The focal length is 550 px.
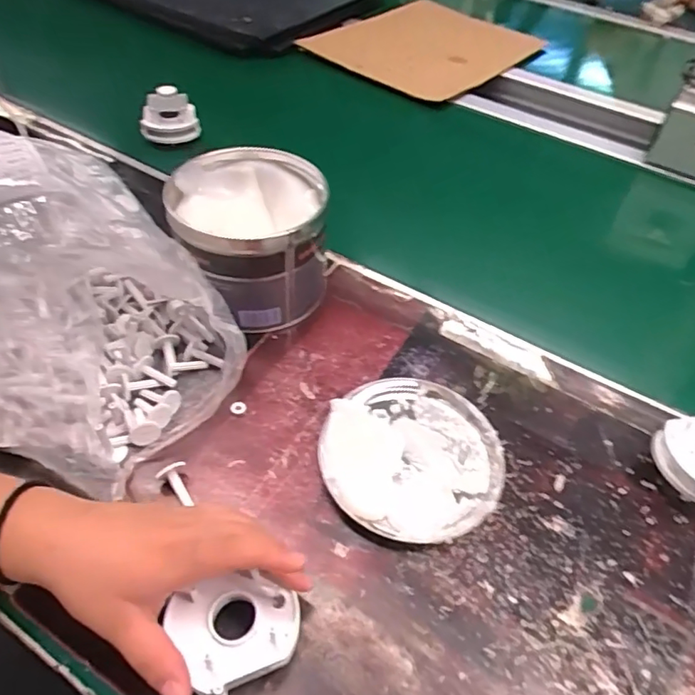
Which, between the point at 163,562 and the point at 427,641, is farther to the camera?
the point at 427,641

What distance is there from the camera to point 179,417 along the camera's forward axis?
41.3 cm

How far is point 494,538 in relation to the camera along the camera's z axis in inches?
14.43

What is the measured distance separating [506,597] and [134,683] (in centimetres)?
22.2

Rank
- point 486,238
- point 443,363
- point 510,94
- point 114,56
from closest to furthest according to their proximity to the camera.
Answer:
point 443,363
point 510,94
point 486,238
point 114,56

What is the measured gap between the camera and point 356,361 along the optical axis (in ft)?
1.511

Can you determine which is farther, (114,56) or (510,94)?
(114,56)

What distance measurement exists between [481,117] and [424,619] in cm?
71.9

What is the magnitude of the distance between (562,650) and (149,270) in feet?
1.190

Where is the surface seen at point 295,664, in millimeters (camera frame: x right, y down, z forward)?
(-29, 180, 311)

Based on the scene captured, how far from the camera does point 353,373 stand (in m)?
0.453

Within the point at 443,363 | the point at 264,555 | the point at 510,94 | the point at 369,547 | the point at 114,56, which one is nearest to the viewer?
the point at 264,555

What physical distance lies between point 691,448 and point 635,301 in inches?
23.88

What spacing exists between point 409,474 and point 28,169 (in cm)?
34.2

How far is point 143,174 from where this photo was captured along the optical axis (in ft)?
2.041

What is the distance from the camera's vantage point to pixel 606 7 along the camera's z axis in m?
1.141

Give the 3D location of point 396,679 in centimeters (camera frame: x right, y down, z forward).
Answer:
(2.7, 18.7, 30.8)

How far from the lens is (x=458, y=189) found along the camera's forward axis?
95.9 centimetres

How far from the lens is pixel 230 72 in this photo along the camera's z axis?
0.957 m

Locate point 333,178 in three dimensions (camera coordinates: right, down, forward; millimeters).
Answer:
(-28, -343, 1109)

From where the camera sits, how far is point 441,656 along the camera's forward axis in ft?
1.041

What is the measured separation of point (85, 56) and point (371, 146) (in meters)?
0.686
